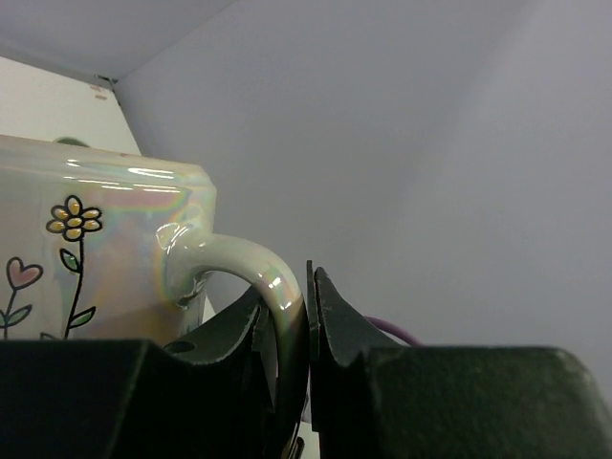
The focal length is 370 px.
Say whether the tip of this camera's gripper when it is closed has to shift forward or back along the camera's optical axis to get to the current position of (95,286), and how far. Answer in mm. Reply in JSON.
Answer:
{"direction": "back", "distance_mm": 27}

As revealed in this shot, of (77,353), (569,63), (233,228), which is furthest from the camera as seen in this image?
(233,228)

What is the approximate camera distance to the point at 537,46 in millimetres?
628

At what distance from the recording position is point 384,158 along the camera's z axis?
71.8cm

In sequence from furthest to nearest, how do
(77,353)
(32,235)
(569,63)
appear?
1. (569,63)
2. (32,235)
3. (77,353)

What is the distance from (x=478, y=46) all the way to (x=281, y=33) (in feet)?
1.217

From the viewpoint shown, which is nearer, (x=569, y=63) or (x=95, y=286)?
(x=95, y=286)

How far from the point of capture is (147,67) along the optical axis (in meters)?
0.810

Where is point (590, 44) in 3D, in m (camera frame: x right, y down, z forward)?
(0.460, -0.310, 0.609)

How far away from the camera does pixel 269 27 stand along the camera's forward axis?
2.431 feet

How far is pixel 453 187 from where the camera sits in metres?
0.693

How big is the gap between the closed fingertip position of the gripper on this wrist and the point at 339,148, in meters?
0.622

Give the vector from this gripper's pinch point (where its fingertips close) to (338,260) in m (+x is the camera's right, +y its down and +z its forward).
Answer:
(0.063, 0.033, 0.615)

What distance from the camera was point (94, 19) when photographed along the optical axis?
0.629 meters

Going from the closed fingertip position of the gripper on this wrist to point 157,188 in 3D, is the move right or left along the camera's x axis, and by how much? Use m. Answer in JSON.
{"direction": "left", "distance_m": 0.044}

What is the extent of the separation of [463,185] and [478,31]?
27.2 cm

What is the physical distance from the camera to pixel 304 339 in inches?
4.53

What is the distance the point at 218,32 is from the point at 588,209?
78.3 centimetres

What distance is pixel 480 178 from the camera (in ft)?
2.229

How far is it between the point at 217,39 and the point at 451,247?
2.076 ft

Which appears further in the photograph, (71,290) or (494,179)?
(494,179)

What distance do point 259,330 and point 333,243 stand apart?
26.14 inches

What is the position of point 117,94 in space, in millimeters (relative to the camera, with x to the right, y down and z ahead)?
(-440, -312, 834)

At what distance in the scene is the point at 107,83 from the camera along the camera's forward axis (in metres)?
0.791

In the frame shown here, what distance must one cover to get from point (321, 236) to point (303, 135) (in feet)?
0.683

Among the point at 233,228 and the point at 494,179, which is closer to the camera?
the point at 494,179

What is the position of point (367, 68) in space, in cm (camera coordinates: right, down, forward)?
(10.6, -31.2, 70.6)
